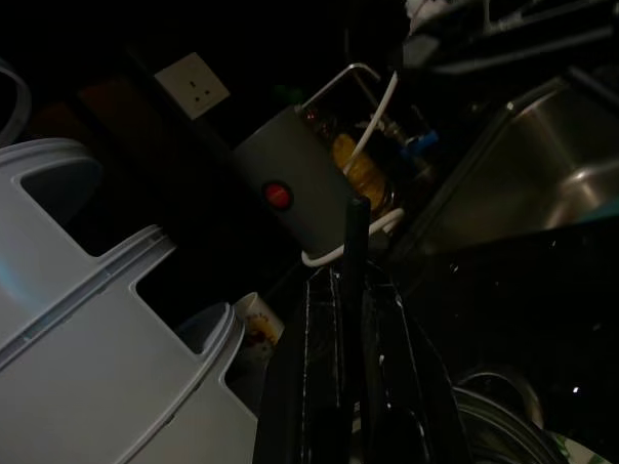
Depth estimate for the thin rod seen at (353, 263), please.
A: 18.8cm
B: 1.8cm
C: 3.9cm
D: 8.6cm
D
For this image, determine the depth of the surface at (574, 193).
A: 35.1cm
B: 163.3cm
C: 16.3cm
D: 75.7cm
D
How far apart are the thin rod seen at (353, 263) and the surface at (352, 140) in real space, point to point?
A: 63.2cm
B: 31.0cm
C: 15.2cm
A
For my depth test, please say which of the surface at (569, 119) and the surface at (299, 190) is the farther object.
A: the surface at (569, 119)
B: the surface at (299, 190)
A
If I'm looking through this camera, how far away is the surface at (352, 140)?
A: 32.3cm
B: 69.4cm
B
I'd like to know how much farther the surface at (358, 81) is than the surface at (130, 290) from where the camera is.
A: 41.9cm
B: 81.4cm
A
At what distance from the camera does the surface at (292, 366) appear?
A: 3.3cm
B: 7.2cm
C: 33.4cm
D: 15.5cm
B
